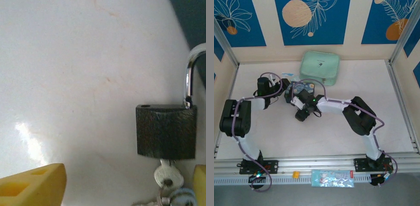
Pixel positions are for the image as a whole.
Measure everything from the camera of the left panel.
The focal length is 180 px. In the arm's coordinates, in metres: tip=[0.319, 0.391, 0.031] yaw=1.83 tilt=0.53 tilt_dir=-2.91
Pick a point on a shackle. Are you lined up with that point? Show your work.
Shackle: pixel (189, 81)
Going straight down, the gripper lands at: (129, 165)
Offset right in the picture ≈ 0.031 m
Offset up in the picture ≈ 0.049 m
Picture right, in the arm's axes = (cos(yaw), sin(yaw)) = (cos(1.83), sin(1.83)) = (-0.256, 0.967)
Picture up, in the arm's axes = (-sin(yaw), cos(yaw)) = (-0.967, -0.256)
Move = offset right * picture right + offset up * picture up = 0.031 * (-0.256, 0.967) + 0.049 * (-0.967, -0.256) = (-0.055, 0.017) m
New position = tip + move = (0.319, 0.391) + (-0.055, 0.017) = (0.264, 0.408) m
Length of the move = sqrt((-0.055)^2 + 0.017^2) = 0.058 m
Lined up (within 0.02 m)? 0.058 >= 0.02, so no
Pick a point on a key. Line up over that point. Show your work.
Key: pixel (168, 175)
Going straight down, the gripper lands at: (129, 165)
Offset right in the picture ≈ 0.023 m
Offset up in the picture ≈ -0.005 m
Picture right, in the arm's axes = (cos(yaw), sin(yaw)) = (cos(1.83), sin(1.83)) = (-0.256, 0.967)
Picture up, in the arm's axes = (-sin(yaw), cos(yaw)) = (-0.967, -0.256)
Move = offset right * picture right + offset up * picture up = 0.023 * (-0.256, 0.967) + (-0.005) * (-0.967, -0.256) = (-0.001, 0.024) m
New position = tip + move = (0.319, 0.391) + (-0.001, 0.024) = (0.318, 0.415) m
Length of the move = sqrt((-0.001)^2 + 0.024^2) = 0.024 m
Lined up to begin with (within 0.02 m)? 0.024 >= 0.02, so no
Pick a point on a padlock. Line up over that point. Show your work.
Padlock: pixel (166, 132)
Going straight down, the gripper lands at: (129, 165)
Offset right in the picture ≈ 0.018 m
Offset up in the picture ≈ 0.022 m
Picture right, in the arm's axes = (cos(yaw), sin(yaw)) = (cos(1.83), sin(1.83)) = (-0.256, 0.967)
Picture up, in the arm's axes = (-sin(yaw), cos(yaw)) = (-0.967, -0.256)
Move = offset right * picture right + offset up * picture up = 0.018 * (-0.256, 0.967) + 0.022 * (-0.967, -0.256) = (-0.026, 0.012) m
New position = tip + move = (0.319, 0.391) + (-0.026, 0.012) = (0.293, 0.403) m
Length of the move = sqrt((-0.026)^2 + 0.012^2) = 0.029 m
Lined up to begin with (within 0.02 m)? 0.029 >= 0.02, so no
